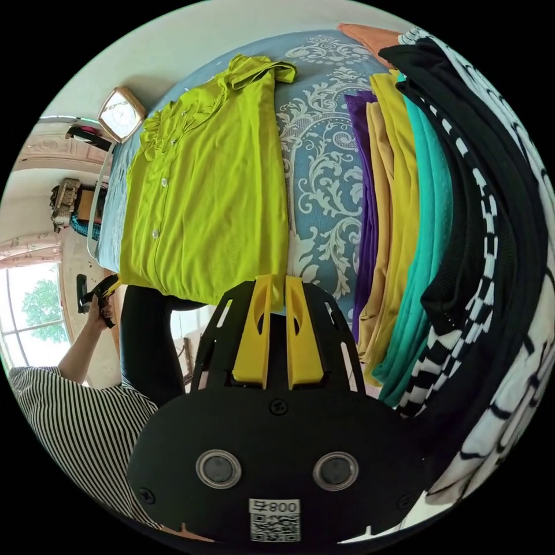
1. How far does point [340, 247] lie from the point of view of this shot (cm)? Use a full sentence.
Point [340, 247] lies at roughly 18.7 cm from the camera.
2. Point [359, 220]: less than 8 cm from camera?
no
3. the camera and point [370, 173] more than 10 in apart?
no
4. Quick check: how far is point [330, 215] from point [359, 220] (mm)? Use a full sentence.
A straight line from point [330, 215] to point [359, 220] would be 36 mm long.
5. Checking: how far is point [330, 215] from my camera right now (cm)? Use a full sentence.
The depth of point [330, 215] is 19.0 cm.
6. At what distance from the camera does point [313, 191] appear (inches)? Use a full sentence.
The camera sees point [313, 191] at a depth of 7.7 in.
